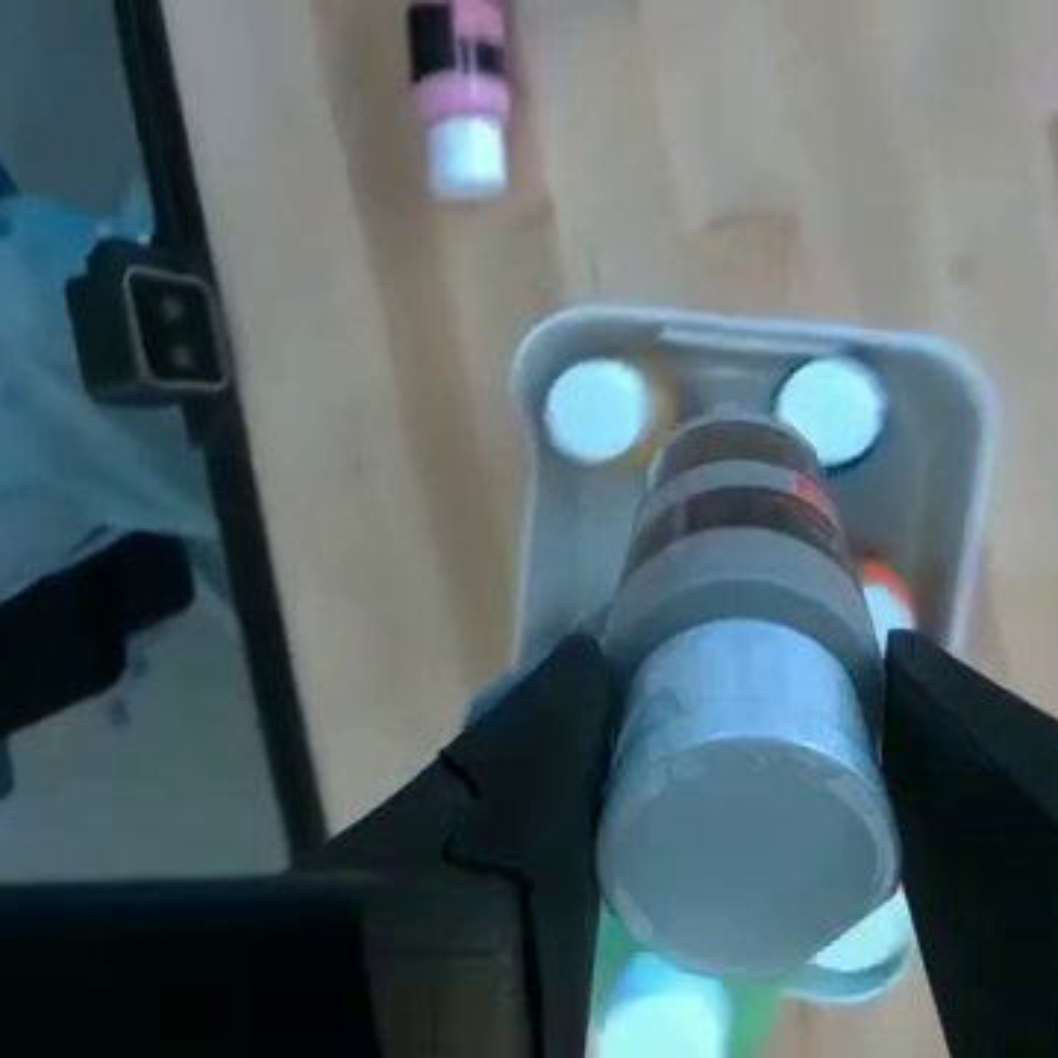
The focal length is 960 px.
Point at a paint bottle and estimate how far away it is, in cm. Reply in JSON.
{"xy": [477, 86], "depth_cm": 33.0}
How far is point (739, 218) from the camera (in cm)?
34.8
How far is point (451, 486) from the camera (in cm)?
37.2
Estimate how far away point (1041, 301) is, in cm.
33.3
